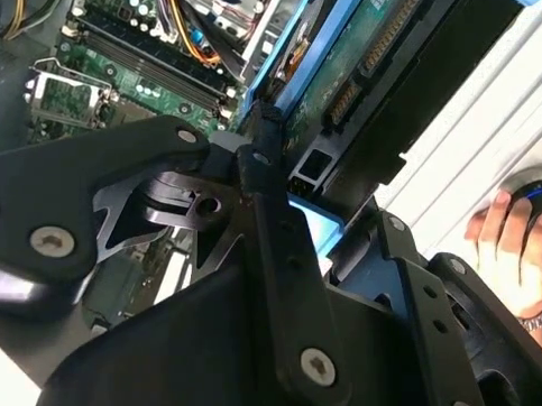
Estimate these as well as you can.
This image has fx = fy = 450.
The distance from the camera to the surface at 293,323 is 7.0 centimeters.
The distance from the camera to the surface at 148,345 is 6.4 centimeters.
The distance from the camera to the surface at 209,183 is 11.1 centimeters.
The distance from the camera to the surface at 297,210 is 9.8 centimeters.
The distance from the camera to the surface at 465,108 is 41.8 centimeters.
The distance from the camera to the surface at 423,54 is 10.3 centimeters.
